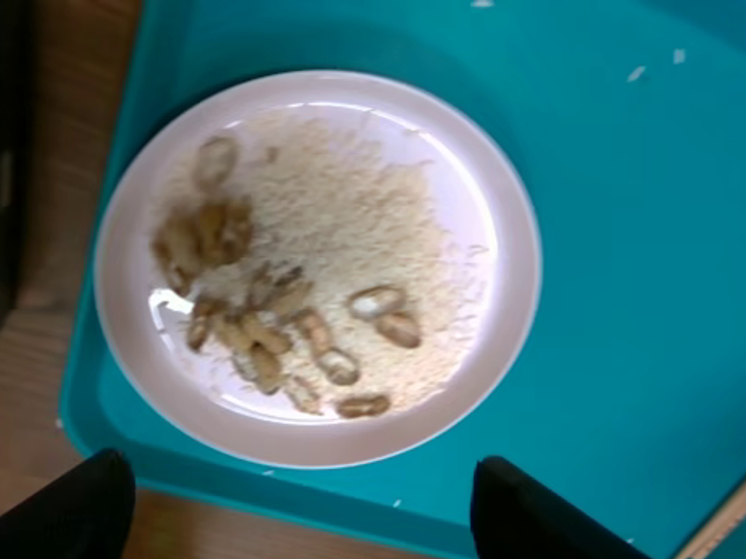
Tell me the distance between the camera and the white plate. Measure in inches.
10.6 in.
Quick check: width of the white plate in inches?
7.3 in.
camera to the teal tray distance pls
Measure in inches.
10.8 in.
